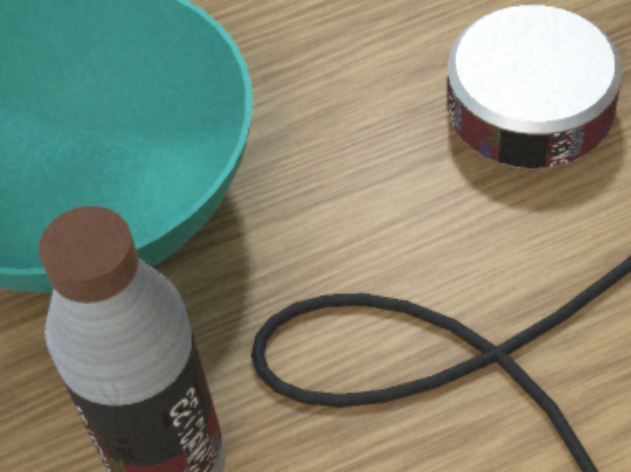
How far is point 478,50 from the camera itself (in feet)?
2.037

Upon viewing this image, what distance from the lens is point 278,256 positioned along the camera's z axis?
600 mm

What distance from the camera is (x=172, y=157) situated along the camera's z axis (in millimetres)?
631

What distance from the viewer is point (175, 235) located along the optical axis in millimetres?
539

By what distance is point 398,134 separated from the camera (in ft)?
2.096

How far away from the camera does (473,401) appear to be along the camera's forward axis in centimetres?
54.7
